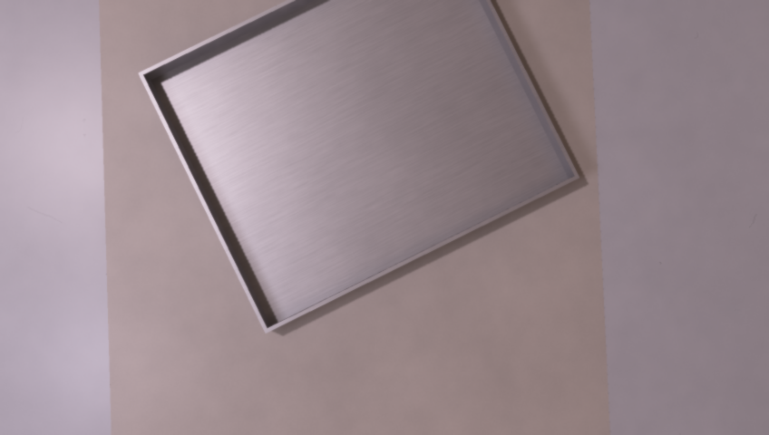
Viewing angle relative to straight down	2°
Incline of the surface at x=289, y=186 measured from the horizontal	0°
